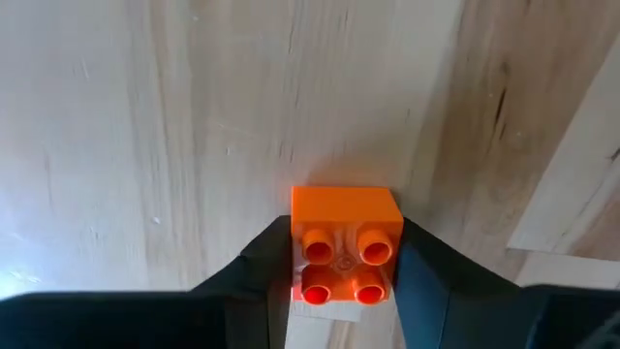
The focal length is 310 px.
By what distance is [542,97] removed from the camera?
0.089 meters

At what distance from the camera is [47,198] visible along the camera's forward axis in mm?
106

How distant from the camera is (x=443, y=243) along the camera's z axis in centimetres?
8.2

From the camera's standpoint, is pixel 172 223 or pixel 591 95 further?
pixel 172 223

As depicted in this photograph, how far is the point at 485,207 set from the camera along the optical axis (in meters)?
0.105

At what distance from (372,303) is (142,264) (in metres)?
0.086

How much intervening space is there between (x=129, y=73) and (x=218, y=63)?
0.026 meters

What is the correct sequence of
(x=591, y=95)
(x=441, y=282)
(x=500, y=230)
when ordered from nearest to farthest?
1. (x=441, y=282)
2. (x=591, y=95)
3. (x=500, y=230)

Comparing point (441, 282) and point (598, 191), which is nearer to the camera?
point (441, 282)

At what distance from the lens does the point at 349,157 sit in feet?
0.321

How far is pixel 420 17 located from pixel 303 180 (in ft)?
0.185

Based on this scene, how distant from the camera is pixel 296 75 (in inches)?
3.43

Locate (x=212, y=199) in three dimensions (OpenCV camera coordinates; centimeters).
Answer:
(-3.3, 0.7, 10.5)

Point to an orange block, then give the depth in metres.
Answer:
(346, 246), 0.090 metres

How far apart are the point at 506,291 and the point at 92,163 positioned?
118mm

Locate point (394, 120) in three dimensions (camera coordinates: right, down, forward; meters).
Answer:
(0.024, -0.017, 0.092)

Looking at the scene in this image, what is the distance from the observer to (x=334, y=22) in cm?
8.1

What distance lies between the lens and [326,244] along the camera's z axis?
0.087 m
